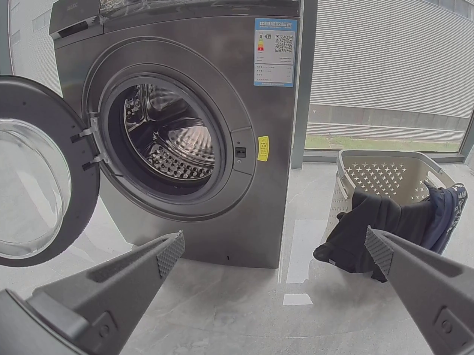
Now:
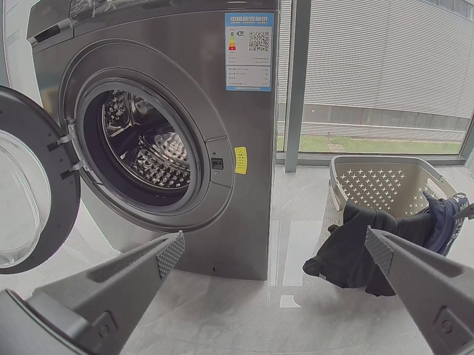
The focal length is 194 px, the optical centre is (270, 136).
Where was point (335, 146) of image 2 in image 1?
[336, 146]
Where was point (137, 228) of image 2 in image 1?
[151, 220]
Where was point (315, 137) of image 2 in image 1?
[316, 137]
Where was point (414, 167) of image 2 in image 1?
[415, 161]
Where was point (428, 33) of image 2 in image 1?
[428, 35]
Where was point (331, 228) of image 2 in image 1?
[339, 216]
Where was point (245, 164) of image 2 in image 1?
[266, 152]
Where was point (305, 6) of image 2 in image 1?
[312, 7]
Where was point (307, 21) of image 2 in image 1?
[314, 23]
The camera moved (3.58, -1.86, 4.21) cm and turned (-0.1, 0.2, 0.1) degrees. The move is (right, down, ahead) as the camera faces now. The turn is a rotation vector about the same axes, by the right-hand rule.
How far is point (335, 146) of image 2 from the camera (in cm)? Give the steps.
Same point in image 1: (336, 146)
Lens distortion: small
Without the rotation = (336, 146) rotated by (0.1, -0.2, -0.1) degrees = (335, 146)
Shift in x = 335 - 335 = 0 px, too small to triangulate
Depth by eye ~ 121.6 cm
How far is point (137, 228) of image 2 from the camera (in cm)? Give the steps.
Same point in image 1: (151, 220)
Lens distortion: too large to triangulate
Depth by eye ~ 45.4 cm
